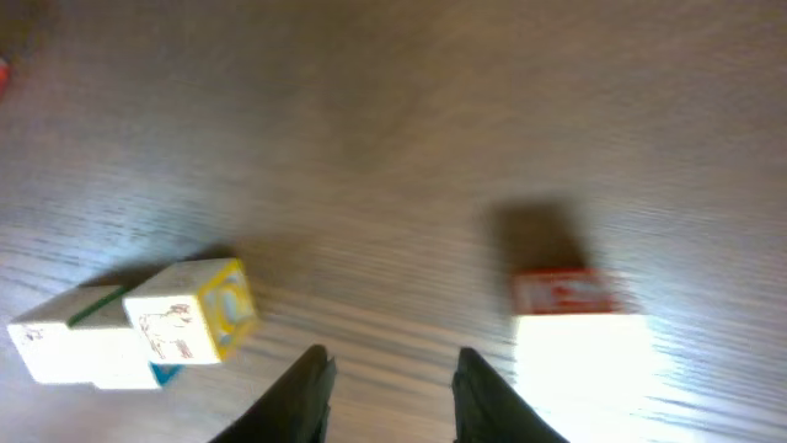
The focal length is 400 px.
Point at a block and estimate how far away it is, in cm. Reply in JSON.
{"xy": [189, 308], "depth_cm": 13.8}
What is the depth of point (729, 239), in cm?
12.8
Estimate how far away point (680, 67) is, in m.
0.115
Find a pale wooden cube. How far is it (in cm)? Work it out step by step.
Pixel: (113, 351)
Edge pixels: (86, 318), (150, 389)
Apparent size = √((150 - 86)² + (389 - 318)²) = 96 px
True size ≈ 3.8 cm
Distance = focal length × true size / apparent size = 400 × 3.8 / 96 = 15.8 cm
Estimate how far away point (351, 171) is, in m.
0.143
